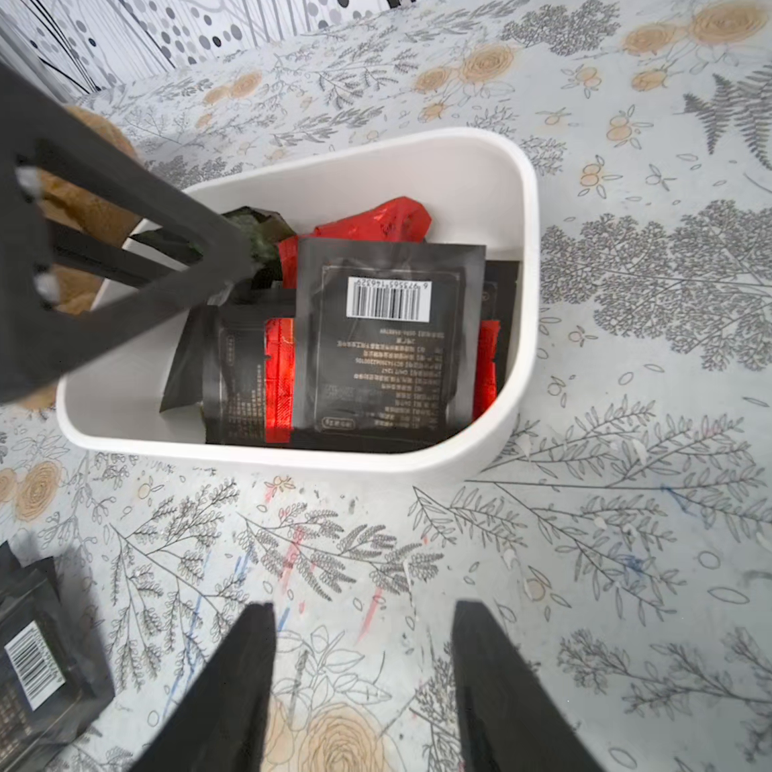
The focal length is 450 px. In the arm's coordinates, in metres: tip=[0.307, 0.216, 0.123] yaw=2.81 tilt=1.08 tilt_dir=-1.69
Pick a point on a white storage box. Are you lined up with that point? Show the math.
White storage box: pixel (465, 172)
Where the gripper would land if it went straight down: (461, 654)
Offset right in the picture ≈ 0.034 m
Offset up in the picture ≈ 0.193 m
Picture right, in the arm's axes = (cos(yaw), sin(yaw)) = (cos(2.81), sin(2.81)) = (-0.946, 0.326)
Picture up, in the arm's axes = (-sin(yaw), cos(yaw)) = (-0.326, -0.946)
Move = offset right × picture right + offset up × picture up = 0.034 × (-0.946, 0.326) + 0.193 × (-0.326, -0.946) = (-0.095, -0.171) m
Goal = tip + move = (0.307, 0.216) + (-0.095, -0.171) = (0.212, 0.045) m
Length of the move = √((-0.095)² + (-0.171)²) = 0.196 m
Lined up (within 0.02 m)? 0.196 ≥ 0.02, so no
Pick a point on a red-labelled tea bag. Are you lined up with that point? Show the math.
Red-labelled tea bag: pixel (282, 325)
Where the gripper would land if it went straight down: (461, 654)
Offset right in the picture ≈ -0.055 m
Offset up in the picture ≈ 0.116 m
Picture right, in the arm's axes = (cos(yaw), sin(yaw)) = (cos(2.81), sin(2.81)) = (-0.946, 0.326)
Picture up, in the arm's axes = (-sin(yaw), cos(yaw)) = (-0.326, -0.946)
Move = offset right × picture right + offset up × picture up = -0.055 × (-0.946, 0.326) + 0.116 × (-0.326, -0.946) = (0.014, -0.128) m
Goal = tip + move = (0.307, 0.216) + (0.014, -0.128) = (0.321, 0.088) m
Length of the move = √(0.014² + (-0.128)²) = 0.129 m
Lined up (within 0.02 m)? 0.129 ≥ 0.02, so no
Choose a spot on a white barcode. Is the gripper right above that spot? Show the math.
White barcode: pixel (35, 666)
Where the gripper would land if it went straight down: (461, 654)
Offset right in the picture ≈ -0.210 m
Offset up in the picture ≈ -0.005 m
Picture right, in the arm's axes = (cos(yaw), sin(yaw)) = (cos(2.81), sin(2.81)) = (-0.946, 0.326)
Picture up, in the arm's axes = (-sin(yaw), cos(yaw)) = (-0.326, -0.946)
Move = offset right × picture right + offset up × picture up = -0.210 × (-0.946, 0.326) + (-0.005) × (-0.326, -0.946) = (0.200, -0.064) m
Goal = tip + move = (0.307, 0.216) + (0.200, -0.064) = (0.507, 0.152) m
Length of the move = √(0.200² + (-0.064)²) = 0.210 m
Lined up (within 0.02 m)? 0.210 ≥ 0.02, so no
